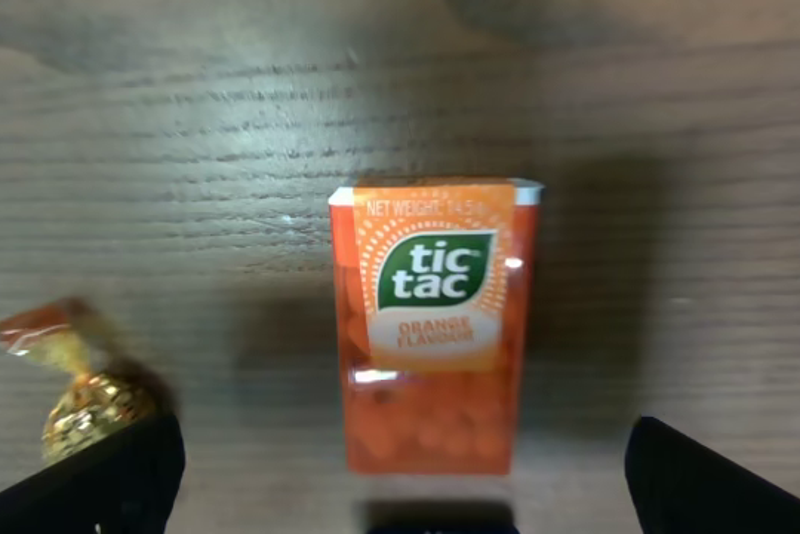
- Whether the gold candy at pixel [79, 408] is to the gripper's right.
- no
